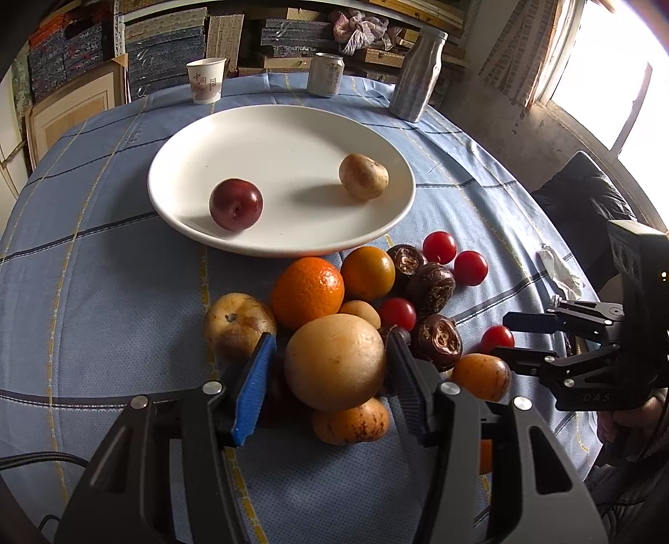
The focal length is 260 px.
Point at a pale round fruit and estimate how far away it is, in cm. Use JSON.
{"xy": [335, 355], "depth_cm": 9.7}
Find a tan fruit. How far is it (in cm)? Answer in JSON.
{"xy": [366, 422], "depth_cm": 11.1}
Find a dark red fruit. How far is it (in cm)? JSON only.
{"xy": [235, 201], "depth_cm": 16.3}
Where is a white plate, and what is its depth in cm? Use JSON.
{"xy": [289, 150], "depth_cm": 26.9}
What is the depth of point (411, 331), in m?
0.17
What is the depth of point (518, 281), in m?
0.23
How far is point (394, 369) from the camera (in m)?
0.10
